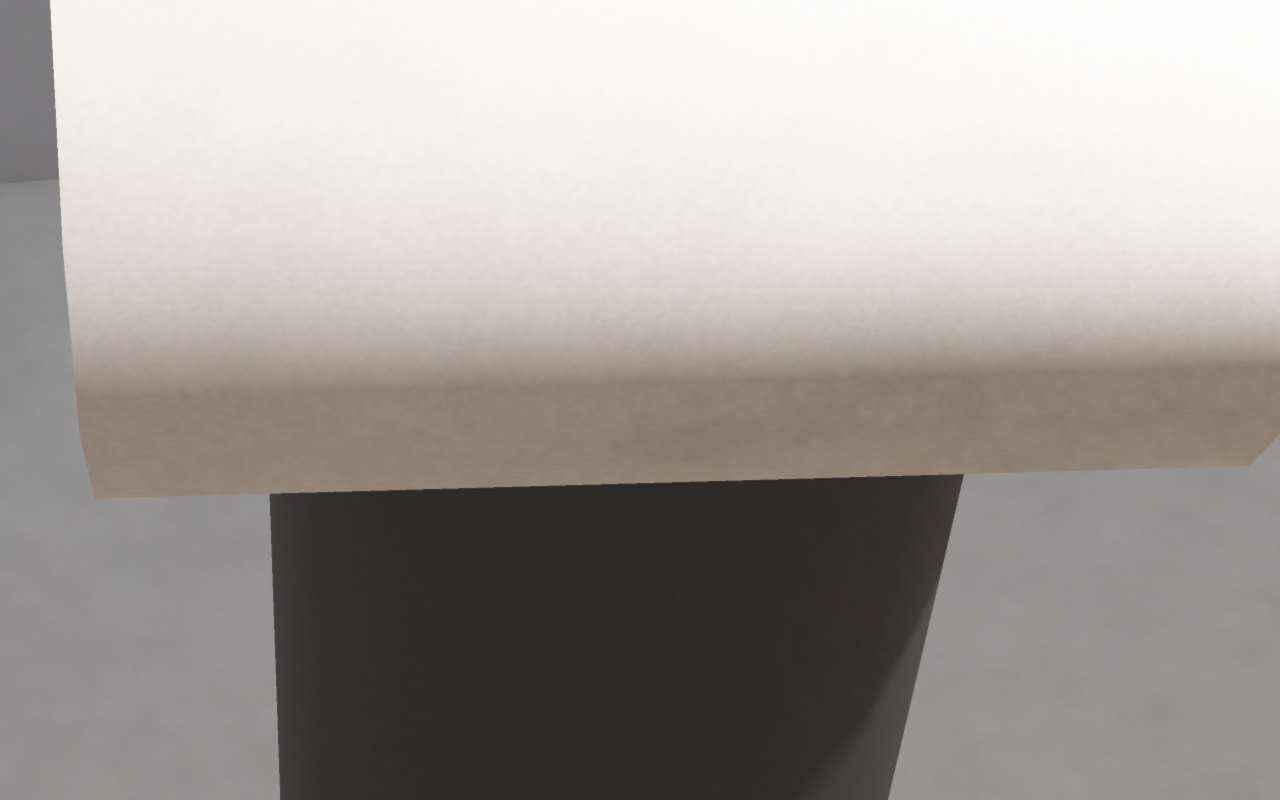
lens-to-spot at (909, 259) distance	0.314m
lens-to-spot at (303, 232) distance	0.306m
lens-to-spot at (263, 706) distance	2.353m
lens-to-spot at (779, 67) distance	0.304m
